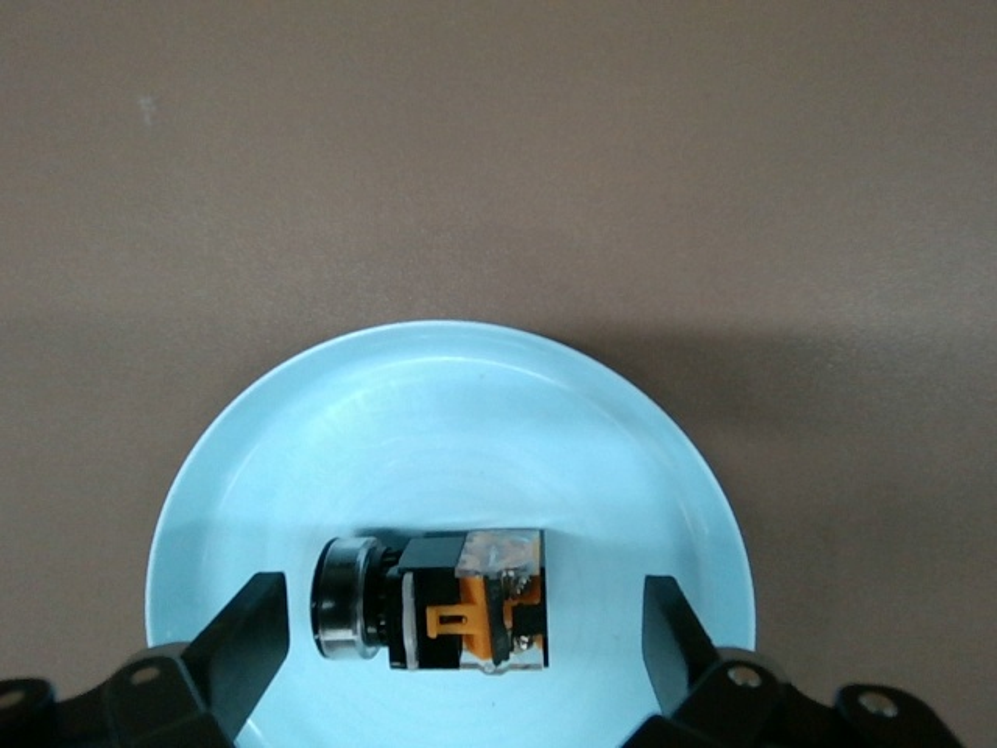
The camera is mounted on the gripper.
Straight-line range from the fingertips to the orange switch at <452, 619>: 0.5 centimeters.
